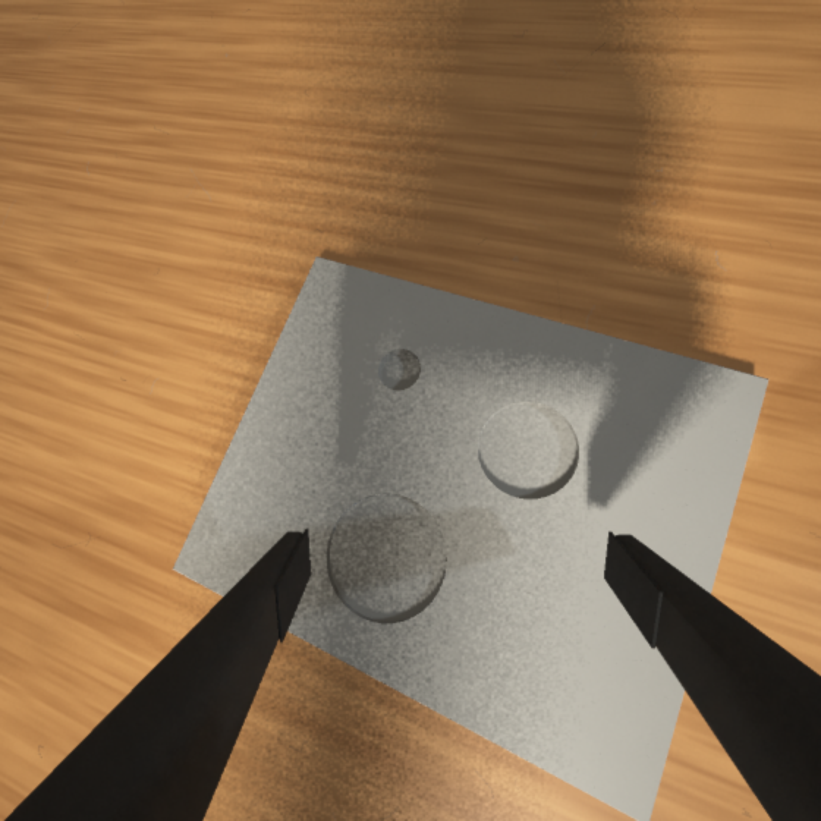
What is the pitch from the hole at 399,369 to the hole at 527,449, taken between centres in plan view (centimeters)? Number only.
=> 5.7
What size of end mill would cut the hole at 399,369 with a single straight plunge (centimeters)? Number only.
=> 1.7
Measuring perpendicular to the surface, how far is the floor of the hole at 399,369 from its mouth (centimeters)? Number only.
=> 0.6
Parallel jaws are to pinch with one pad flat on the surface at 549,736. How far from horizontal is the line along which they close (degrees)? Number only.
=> 90
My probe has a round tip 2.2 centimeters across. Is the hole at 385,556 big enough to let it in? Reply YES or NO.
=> YES.
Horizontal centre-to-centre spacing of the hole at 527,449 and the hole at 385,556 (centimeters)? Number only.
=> 6.4
